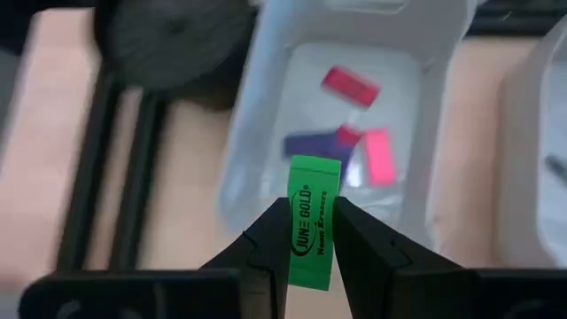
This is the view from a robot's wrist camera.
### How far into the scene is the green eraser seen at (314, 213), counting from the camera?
4.3 inches

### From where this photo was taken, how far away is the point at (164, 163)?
11.1 inches

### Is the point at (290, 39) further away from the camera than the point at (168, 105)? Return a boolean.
false

